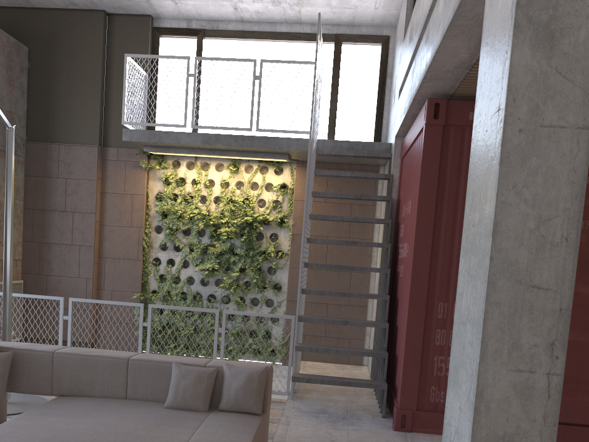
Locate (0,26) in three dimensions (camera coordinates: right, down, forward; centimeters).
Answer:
(-447, -292, 877)

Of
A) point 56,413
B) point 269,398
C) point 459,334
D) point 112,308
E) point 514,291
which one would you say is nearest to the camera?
point 514,291

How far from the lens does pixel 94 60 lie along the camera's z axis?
28.3 ft

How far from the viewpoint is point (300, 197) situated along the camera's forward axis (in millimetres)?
8312

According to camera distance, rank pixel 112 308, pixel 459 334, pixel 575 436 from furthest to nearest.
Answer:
pixel 112 308 > pixel 575 436 > pixel 459 334

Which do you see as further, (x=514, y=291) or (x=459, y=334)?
(x=459, y=334)

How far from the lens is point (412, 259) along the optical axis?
16.8 ft

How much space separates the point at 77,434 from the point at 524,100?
10.2 feet

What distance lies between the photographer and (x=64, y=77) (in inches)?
341

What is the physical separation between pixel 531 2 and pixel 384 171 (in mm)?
6037

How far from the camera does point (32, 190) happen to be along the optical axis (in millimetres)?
8560

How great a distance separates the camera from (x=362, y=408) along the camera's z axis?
5.71 m

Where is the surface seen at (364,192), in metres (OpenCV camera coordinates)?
(1.03, -0.41, 8.25)

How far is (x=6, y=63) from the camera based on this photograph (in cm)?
815

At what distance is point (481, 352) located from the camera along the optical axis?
2.17m

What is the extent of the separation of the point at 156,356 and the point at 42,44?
20.7 feet

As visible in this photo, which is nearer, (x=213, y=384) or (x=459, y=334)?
(x=459, y=334)

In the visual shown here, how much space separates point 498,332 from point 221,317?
6.57 meters

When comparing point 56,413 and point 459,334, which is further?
point 56,413

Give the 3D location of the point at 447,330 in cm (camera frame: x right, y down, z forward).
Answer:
(144, 102, 508)

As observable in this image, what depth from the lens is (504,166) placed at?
7.24ft

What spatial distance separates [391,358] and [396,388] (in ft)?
2.48

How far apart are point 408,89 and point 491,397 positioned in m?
4.36
